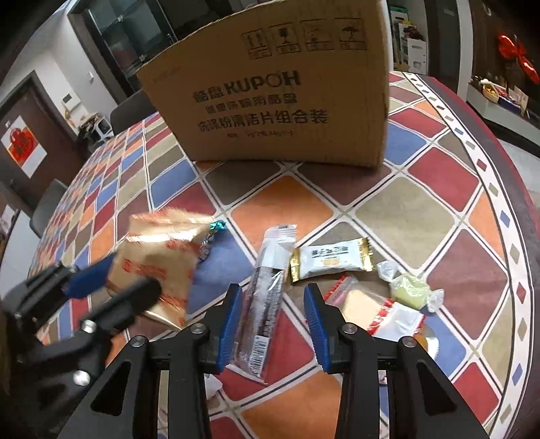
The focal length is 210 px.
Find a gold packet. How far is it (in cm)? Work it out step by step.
Location: (310, 261)
Edges: (328, 244), (332, 273)
Span in the image = √((332 − 328)² + (273 − 244)²) = 29 px
True span ≈ 1.9 cm
Distance = focal length × true span ÷ span in the image = 210 × 1.9 ÷ 29 = 13.8 cm
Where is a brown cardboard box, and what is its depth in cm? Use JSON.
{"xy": [286, 79], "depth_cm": 11.9}
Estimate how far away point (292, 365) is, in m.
0.109
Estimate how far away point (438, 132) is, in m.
0.176
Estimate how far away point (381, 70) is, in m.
0.088
